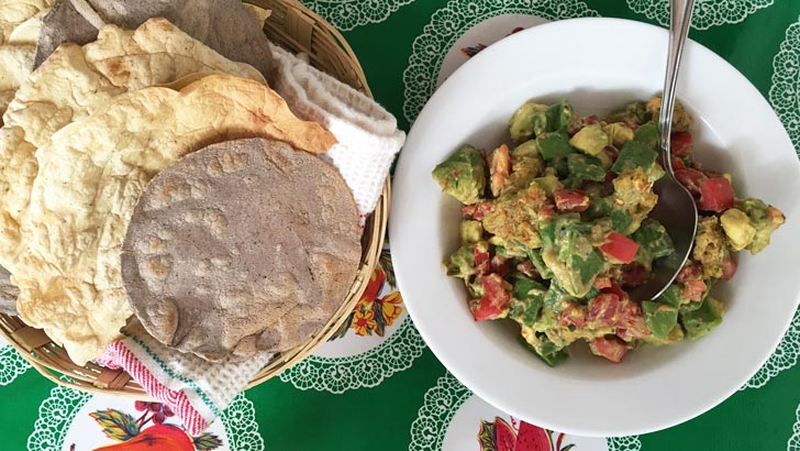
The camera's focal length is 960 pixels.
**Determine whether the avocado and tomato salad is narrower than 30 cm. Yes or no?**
Yes

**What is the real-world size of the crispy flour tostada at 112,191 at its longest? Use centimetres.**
Approximately 17.2 cm

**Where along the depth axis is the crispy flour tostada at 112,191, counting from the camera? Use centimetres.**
Approximately 52.1 cm

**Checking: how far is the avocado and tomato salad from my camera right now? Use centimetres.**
Approximately 53.8 cm

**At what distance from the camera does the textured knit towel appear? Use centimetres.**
Approximately 54.9 cm

